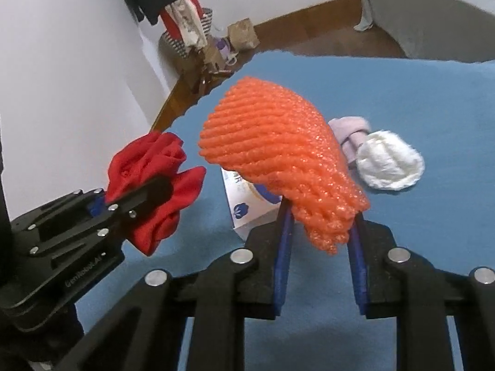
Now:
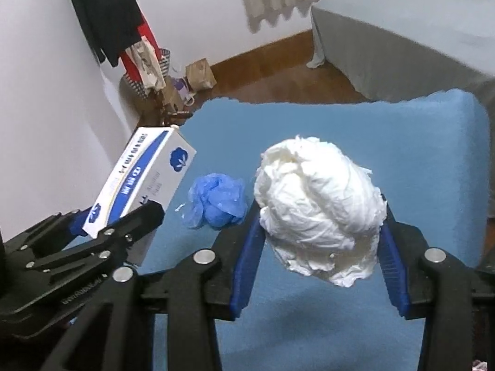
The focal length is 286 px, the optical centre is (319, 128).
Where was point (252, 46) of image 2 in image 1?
[297, 7]
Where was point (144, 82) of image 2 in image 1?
[185, 40]
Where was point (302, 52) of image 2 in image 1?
[349, 15]
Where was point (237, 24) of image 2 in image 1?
out of view
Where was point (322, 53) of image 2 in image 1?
[370, 16]
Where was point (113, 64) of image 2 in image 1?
[152, 22]
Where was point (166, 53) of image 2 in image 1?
[208, 12]
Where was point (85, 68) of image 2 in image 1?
[122, 27]
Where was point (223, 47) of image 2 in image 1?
[267, 8]
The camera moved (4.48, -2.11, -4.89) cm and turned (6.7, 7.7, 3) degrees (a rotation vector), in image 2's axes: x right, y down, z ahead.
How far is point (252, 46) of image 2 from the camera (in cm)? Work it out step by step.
Match in image 1: (297, 7)
Lens distortion: too large to triangulate
Depth by eye ~ 242.7 cm
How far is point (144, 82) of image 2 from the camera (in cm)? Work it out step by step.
Match in image 1: (185, 40)
Lens distortion: too large to triangulate
Depth by eye ~ 144.3 cm
